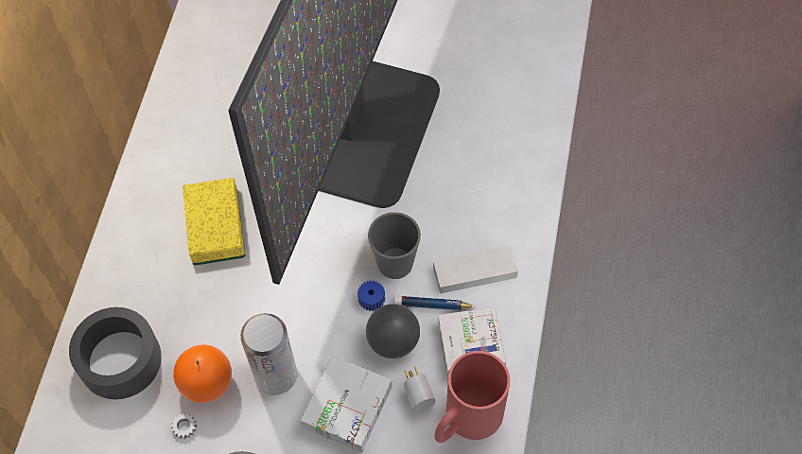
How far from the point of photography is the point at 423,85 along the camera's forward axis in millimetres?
1615

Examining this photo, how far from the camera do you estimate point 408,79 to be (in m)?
1.62

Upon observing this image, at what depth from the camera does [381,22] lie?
1.51m

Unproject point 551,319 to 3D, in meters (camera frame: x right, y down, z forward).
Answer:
(0.281, 0.172, 2.154)

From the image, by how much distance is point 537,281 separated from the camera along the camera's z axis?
1481 millimetres

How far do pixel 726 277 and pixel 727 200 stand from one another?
16.8 cm

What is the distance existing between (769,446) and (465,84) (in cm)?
90.6

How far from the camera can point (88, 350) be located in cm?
142.9

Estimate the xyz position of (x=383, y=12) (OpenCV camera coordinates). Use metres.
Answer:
(-0.023, -0.279, 1.505)

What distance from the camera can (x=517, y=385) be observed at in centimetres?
141.6

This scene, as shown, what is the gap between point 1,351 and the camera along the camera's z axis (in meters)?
1.74

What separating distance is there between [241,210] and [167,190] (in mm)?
106

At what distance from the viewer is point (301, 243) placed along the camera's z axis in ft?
4.96

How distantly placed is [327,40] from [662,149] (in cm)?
121.0

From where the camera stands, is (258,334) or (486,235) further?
(486,235)

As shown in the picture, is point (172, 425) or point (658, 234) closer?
point (172, 425)

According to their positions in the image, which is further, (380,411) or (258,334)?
(380,411)
